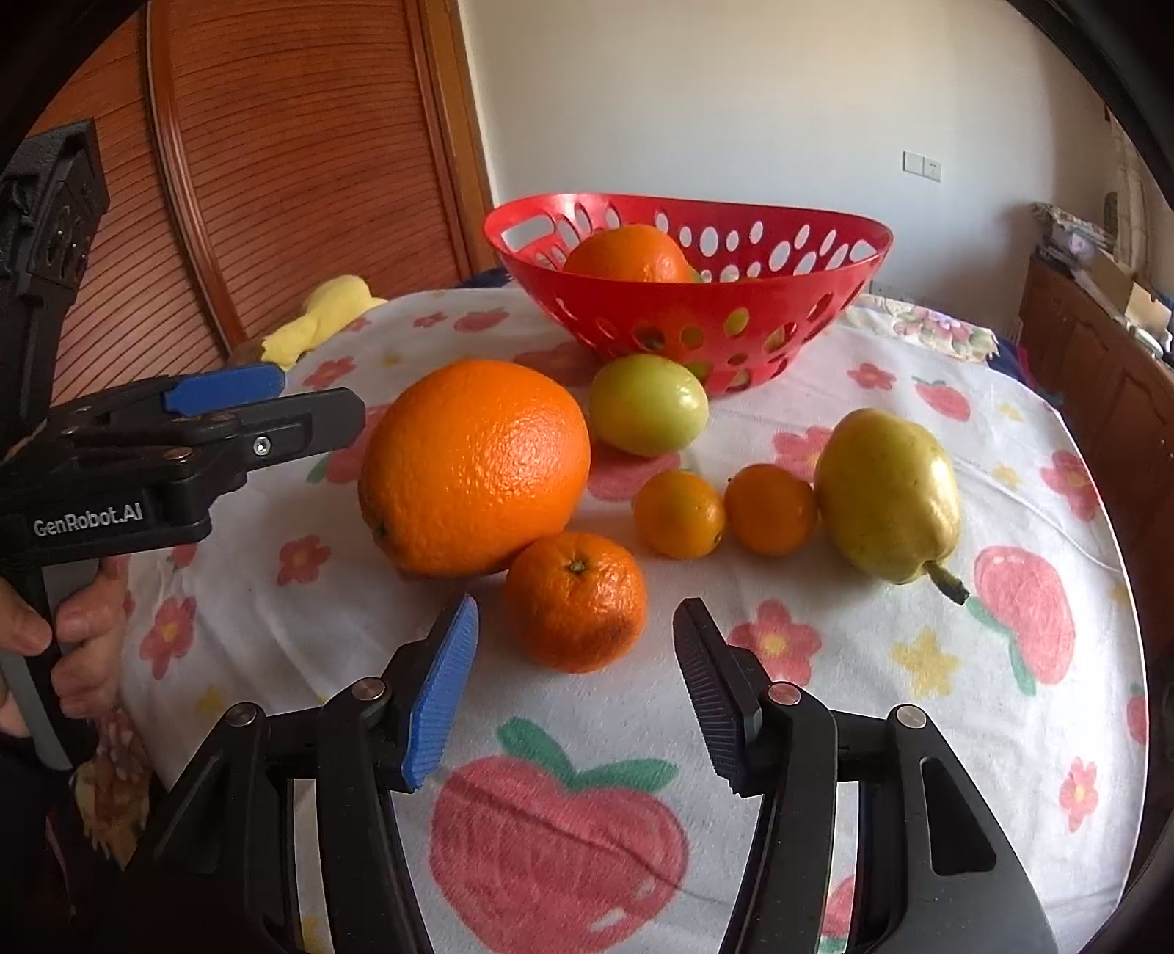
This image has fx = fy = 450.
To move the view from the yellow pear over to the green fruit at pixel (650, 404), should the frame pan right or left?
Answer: left
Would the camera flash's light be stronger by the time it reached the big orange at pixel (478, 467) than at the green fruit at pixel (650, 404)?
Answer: yes
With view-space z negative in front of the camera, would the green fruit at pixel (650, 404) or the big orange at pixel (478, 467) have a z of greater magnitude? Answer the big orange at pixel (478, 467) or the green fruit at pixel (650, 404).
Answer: the green fruit
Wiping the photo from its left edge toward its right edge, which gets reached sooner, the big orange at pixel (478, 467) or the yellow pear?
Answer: the big orange
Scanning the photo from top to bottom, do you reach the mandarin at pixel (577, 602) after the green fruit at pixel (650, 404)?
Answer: yes
